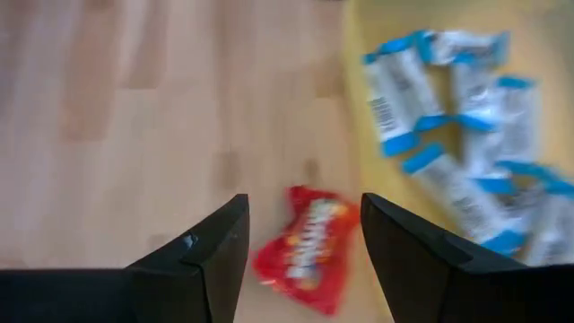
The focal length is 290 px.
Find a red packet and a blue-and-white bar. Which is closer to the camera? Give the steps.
Red packet: at (305, 248), depth: about 20.4 cm
Blue-and-white bar: at (403, 89), depth: about 24.5 cm
Depths: 20.4 < 24.5
Closer: red packet
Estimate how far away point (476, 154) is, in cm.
22.7
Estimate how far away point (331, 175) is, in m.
0.238
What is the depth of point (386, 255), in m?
0.087
